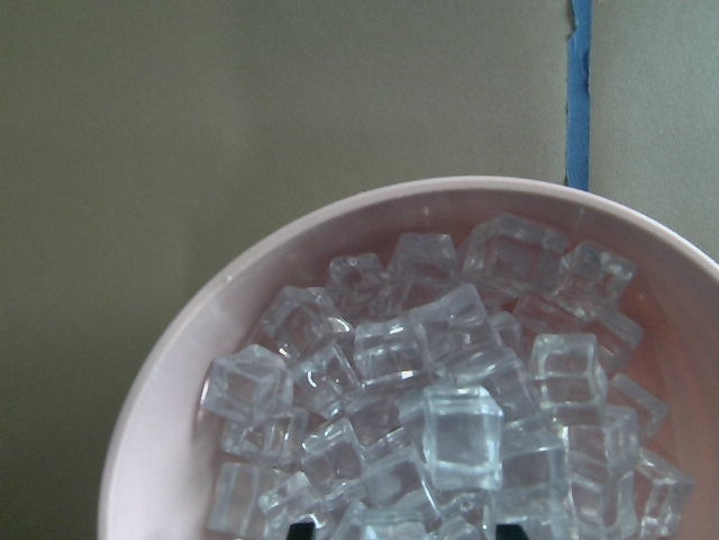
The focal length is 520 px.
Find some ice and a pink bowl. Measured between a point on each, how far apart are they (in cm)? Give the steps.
Ice: at (248, 385), depth: about 18.1 cm
Pink bowl: at (161, 464), depth: about 16.5 cm
Gap across the image: about 3.2 cm
Depth gap = 18.1 - 16.5 = 1.6 cm
Total distance = sqrt(gap across the image^2 + depth gap^2) = sqrt(3.2^2 + 1.6^2) = 3.6 cm
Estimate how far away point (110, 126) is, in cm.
23.1
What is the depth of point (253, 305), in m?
0.175
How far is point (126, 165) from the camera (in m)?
0.232
